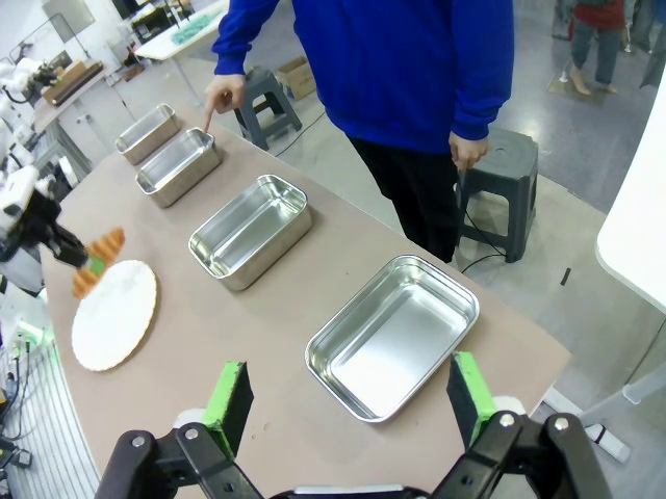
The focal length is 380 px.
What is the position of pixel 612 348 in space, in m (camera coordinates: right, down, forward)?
(1.015, 0.334, 1.079)

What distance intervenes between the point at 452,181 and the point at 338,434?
2.423 feet

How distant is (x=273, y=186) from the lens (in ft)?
2.029

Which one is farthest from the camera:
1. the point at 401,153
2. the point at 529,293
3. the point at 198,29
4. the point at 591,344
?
the point at 198,29

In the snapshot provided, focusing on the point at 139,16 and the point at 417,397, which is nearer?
the point at 417,397

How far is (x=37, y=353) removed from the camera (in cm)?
78.9

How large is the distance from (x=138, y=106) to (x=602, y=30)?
13.017 feet

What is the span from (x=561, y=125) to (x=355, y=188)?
48.16 inches

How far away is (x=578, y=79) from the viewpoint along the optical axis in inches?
71.19

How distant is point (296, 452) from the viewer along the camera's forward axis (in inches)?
15.80

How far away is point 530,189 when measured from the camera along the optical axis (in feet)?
3.842

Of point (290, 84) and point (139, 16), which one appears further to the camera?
point (139, 16)

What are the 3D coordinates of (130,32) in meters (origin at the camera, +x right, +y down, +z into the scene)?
(-2.460, -2.720, 3.518)

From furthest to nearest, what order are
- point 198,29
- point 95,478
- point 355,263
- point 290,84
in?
point 290,84
point 198,29
point 95,478
point 355,263

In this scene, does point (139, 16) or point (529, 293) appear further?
point (139, 16)

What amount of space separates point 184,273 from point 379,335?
1.152ft

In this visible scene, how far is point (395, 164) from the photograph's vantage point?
98.8cm

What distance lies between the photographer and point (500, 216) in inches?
59.59

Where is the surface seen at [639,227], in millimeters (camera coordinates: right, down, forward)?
(463, -45, 435)

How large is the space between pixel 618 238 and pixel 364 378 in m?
0.416

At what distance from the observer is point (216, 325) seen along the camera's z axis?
1.752 ft

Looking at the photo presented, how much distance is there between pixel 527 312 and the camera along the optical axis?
1261mm

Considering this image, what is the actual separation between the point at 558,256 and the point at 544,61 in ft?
5.376
